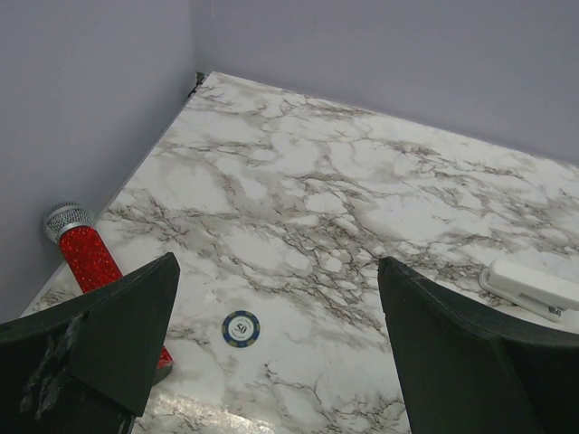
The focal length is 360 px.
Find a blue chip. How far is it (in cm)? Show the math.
Location: (240, 329)
Endpoints: (222, 329), (260, 329)
Apparent size = 260 - 222 = 38 px
Actual size ~ 4.0 cm
Distance = focal length * actual size / apparent size = 360 * 4.0 / 38 = 37.9 cm
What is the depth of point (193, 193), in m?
0.478
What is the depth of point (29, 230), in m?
0.372
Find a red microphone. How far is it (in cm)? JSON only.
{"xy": [69, 225], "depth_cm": 37.7}
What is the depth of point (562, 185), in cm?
59.2
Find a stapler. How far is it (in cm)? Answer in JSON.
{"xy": [539, 293], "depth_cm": 40.7}
